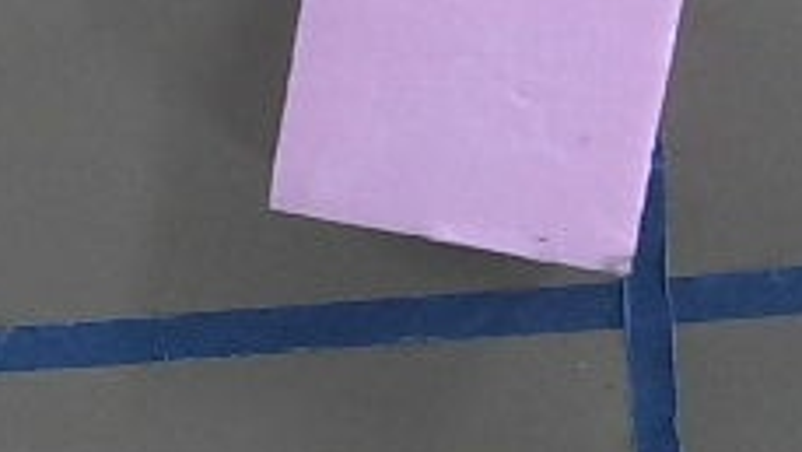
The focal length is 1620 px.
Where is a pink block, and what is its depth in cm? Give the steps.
Pixel: (485, 61)
Edge pixels: (297, 34), (663, 98)
Size in pixels = sqrt((663 - 297)^2 + (98 - 34)^2) = 372 px
Real size ≈ 6.2 cm
Distance = focal length * real size / size in pixels = 1620 * 6.2 / 372 = 27.0 cm
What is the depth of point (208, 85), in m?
0.33
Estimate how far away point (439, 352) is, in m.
0.34
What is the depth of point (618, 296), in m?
0.33
